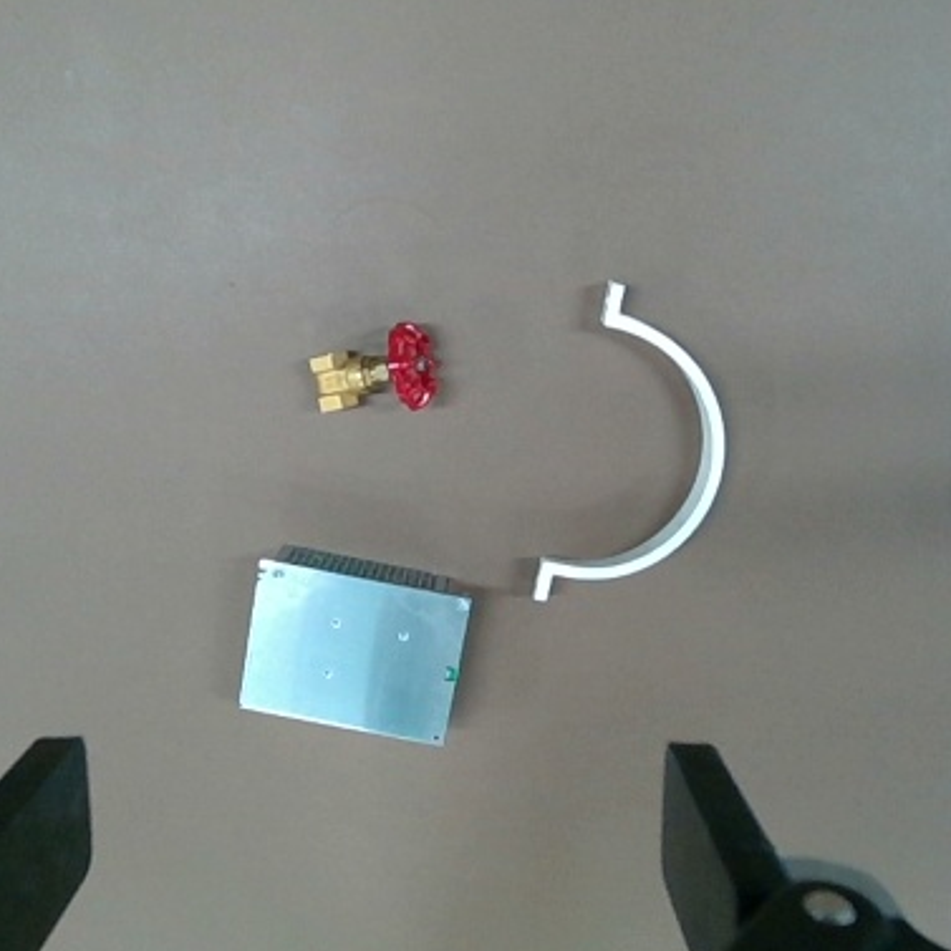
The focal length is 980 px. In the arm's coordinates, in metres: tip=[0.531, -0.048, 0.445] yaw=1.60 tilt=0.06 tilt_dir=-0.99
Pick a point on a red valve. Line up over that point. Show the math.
Red valve: at (379, 374)
Where the gripper would land: (457, 440)
Offset right in the picture ≈ -0.045 m
Offset up in the picture ≈ 0.043 m
Picture right, in the arm's axes = (cos(yaw), sin(yaw)) = (cos(1.60), sin(1.60)) = (-0.029, 1.000)
Picture up, in the arm's axes = (-sin(yaw), cos(yaw)) = (-1.000, -0.029)
Move = offset right × picture right + offset up × picture up = -0.045 × (-0.029, 1.000) + 0.043 × (-1.000, -0.029) = (-0.042, -0.046) m
New position = tip + move = (0.531, -0.048) + (-0.042, -0.046) = (0.489, -0.094) m
Distance to move = √((-0.042)² + (-0.046)²) = 0.062 m
Already lined up (within 0.02 m)? 0.062 ≥ 0.02, so no
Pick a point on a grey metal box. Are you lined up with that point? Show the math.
Grey metal box: at (354, 647)
Where the gripper would land: (457, 440)
Offset right in the picture ≈ -0.065 m
Offset up in the picture ≈ -0.122 m
Picture right, in the arm's axes = (cos(yaw), sin(yaw)) = (cos(1.60), sin(1.60)) = (-0.029, 1.000)
Picture up, in the arm's axes = (-sin(yaw), cos(yaw)) = (-1.000, -0.029)
Move = offset right × picture right + offset up × picture up = -0.065 × (-0.029, 1.000) + (-0.122) × (-1.000, -0.029) = (0.124, -0.061) m
New position = tip + move = (0.531, -0.048) + (0.124, -0.061) = (0.655, -0.109) m
Distance to move = √(0.124² + (-0.061)²) = 0.138 m
Lined up (within 0.02 m)? 0.138 ≥ 0.02, so no
